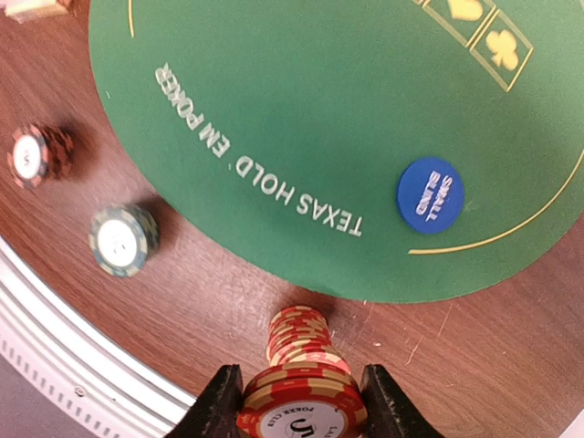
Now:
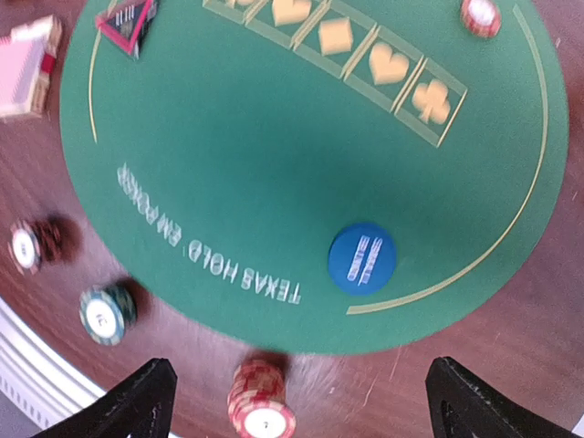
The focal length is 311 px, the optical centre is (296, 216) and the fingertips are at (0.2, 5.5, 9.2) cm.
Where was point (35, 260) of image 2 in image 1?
[39, 169]
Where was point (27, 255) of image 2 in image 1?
[31, 163]
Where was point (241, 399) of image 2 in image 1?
[289, 347]
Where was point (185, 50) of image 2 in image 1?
out of view
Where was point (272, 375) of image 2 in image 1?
[320, 321]
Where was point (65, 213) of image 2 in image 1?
[81, 119]
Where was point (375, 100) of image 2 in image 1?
[452, 33]
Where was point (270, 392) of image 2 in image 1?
[323, 340]
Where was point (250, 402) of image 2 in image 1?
[302, 352]
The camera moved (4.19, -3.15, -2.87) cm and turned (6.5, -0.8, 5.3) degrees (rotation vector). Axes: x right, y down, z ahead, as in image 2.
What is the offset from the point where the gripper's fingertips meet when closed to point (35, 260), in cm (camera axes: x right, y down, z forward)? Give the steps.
Match in image 1: (39, 169)
Lens distortion: too large to triangulate
Estimated depth ≈ 17.6 cm
Right of the camera ≈ -19.9 cm
Down from the camera ≈ 3.3 cm
From the fingertips = (right, down, depth) − fingertips = (-19.9, 3.3, 17.6) − (0.2, 5.5, 9.2) = (-20.1, -2.2, 8.4) cm
Between the fingers? no
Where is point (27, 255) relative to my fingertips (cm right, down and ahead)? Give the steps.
Match in image 1: (31, 163)
Lens distortion: too large to triangulate
Estimated depth ≈ 17.6 cm
Right of the camera ≈ -20.9 cm
Down from the camera ≈ 3.0 cm
From the fingertips = (right, down, depth) − fingertips = (-20.9, 3.0, 17.6) − (0.2, 5.5, 9.2) = (-21.1, -2.5, 8.4) cm
Between the fingers? no
